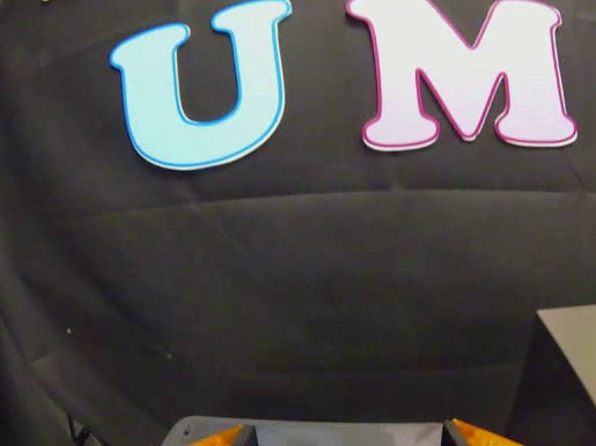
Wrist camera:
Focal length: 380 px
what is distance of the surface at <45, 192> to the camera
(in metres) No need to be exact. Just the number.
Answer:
0.68
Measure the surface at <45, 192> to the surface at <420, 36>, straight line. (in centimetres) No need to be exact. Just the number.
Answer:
77
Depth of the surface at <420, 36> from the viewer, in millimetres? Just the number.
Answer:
492
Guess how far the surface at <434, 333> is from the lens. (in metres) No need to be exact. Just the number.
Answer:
0.62
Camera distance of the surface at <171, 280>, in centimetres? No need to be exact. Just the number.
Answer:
68
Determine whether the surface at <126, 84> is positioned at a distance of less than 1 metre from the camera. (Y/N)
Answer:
Y
